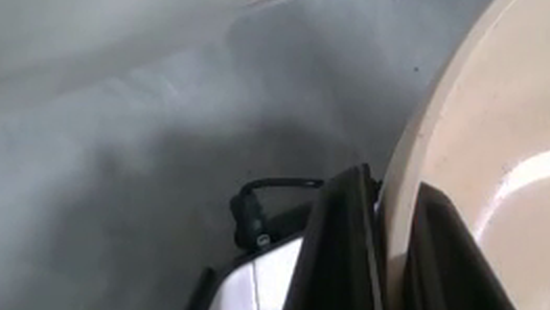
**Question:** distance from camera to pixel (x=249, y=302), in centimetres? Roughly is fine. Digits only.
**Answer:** 52

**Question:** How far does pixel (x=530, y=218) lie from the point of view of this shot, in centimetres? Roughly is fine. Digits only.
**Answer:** 18

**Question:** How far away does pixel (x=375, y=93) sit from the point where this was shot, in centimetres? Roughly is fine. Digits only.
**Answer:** 83

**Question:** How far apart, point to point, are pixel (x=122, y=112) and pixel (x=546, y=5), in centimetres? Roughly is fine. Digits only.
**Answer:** 64

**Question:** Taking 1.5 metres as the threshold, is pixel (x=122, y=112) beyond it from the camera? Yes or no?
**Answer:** No

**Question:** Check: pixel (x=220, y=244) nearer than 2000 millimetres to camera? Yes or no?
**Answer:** Yes

